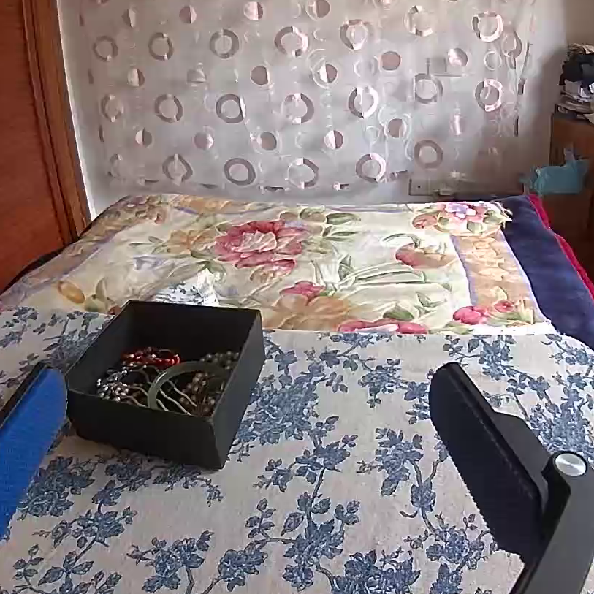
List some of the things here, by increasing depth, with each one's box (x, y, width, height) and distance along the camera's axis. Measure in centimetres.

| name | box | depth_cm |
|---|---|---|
| black box | [65, 301, 199, 168] | 39.9 |
| cardboard box | [540, 189, 51, 56] | 150.3 |

